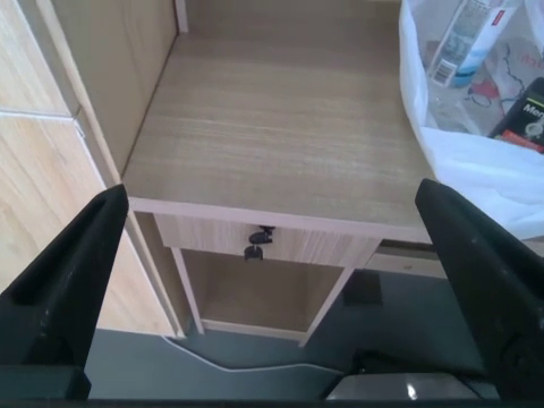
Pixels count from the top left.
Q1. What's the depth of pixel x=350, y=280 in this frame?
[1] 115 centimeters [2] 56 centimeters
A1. [1]

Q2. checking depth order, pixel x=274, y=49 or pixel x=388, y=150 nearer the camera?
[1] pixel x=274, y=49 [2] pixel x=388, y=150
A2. [2]

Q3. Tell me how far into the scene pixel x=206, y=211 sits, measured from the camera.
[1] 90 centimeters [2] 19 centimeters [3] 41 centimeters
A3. [3]

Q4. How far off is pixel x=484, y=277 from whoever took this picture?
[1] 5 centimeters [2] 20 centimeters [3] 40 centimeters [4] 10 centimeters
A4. [4]

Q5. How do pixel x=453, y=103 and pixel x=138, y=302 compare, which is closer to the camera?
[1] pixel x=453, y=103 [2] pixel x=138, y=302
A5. [1]

